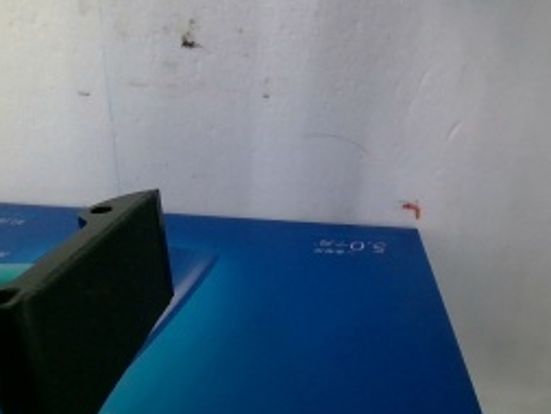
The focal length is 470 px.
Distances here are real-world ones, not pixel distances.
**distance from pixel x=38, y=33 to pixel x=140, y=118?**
2.3 inches.

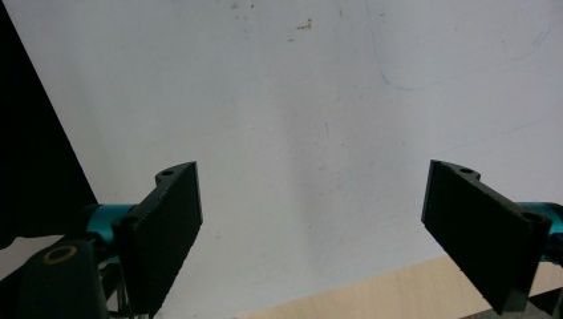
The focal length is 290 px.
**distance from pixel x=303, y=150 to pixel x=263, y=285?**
6.2 inches.

